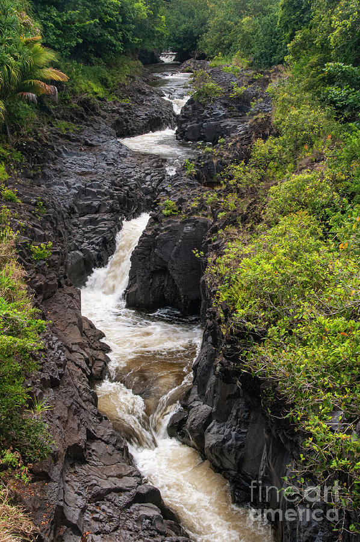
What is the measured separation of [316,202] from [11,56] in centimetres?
1240

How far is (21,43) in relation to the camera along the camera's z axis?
14.1m

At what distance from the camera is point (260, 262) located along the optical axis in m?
6.69

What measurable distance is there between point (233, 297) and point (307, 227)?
7.55ft

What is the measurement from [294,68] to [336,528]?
1764 cm

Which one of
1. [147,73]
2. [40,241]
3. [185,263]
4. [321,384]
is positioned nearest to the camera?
[321,384]

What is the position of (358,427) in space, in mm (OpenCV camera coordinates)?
(1926, 1686, 3959)

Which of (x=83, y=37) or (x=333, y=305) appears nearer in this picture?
(x=333, y=305)

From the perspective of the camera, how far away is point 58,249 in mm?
11125

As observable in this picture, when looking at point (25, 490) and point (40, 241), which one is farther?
point (40, 241)

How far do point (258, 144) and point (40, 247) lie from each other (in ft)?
27.3

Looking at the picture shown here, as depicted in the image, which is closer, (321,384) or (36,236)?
(321,384)

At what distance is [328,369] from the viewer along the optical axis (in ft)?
15.0

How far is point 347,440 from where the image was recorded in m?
3.84

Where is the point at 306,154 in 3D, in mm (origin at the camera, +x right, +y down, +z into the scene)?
(3754, -3451, 10867)

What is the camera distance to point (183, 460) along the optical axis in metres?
7.86

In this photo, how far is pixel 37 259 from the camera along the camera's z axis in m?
10.0

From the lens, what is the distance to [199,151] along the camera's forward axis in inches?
812

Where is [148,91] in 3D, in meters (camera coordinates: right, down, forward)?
(-2.27, -13.11, 26.84)

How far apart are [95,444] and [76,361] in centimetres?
236

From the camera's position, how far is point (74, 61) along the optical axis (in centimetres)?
2420

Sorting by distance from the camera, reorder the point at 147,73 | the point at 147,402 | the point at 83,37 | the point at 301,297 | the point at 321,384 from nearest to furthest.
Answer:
1. the point at 321,384
2. the point at 301,297
3. the point at 147,402
4. the point at 83,37
5. the point at 147,73

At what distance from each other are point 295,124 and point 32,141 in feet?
37.4
